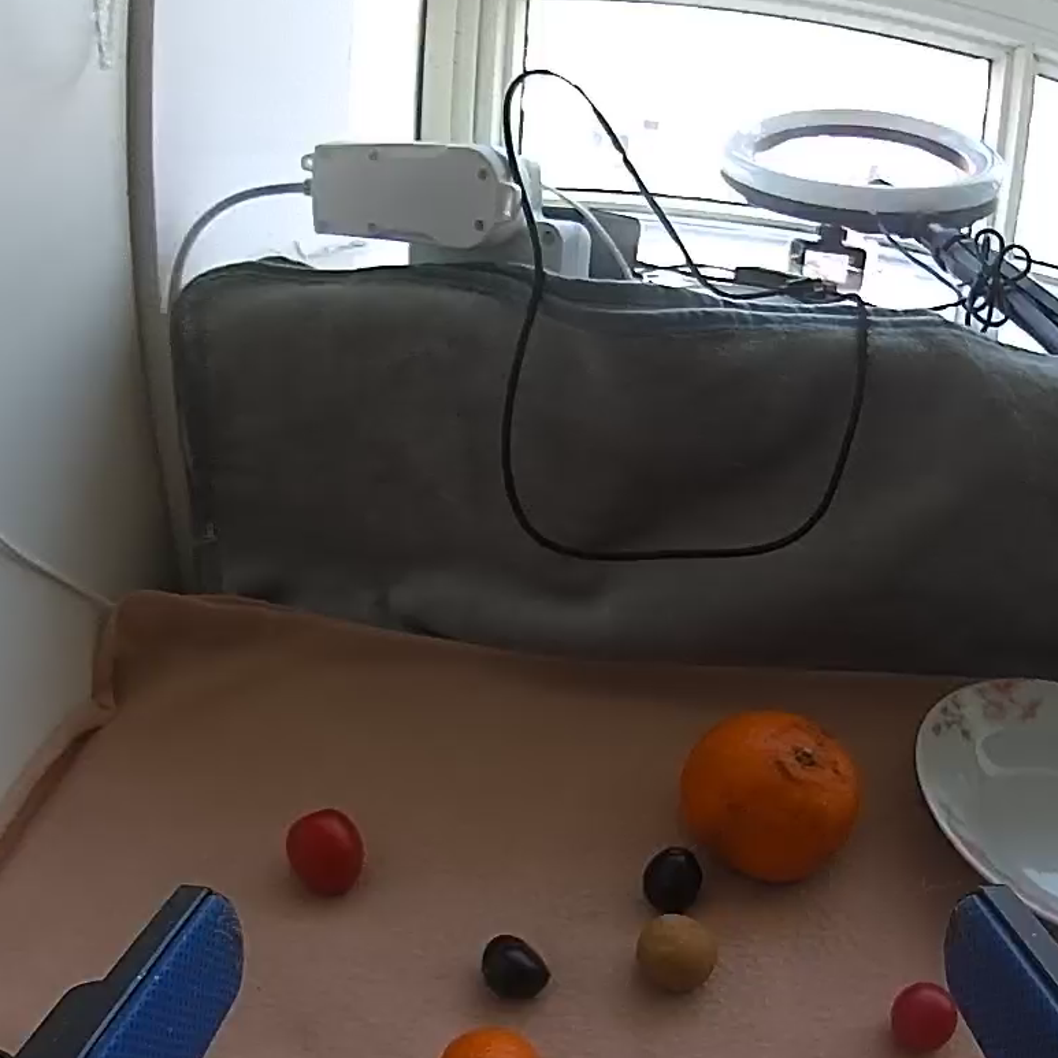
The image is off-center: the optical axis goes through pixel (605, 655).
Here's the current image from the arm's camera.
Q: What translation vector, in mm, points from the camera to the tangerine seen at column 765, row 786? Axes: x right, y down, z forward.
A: (64, 51, 309)
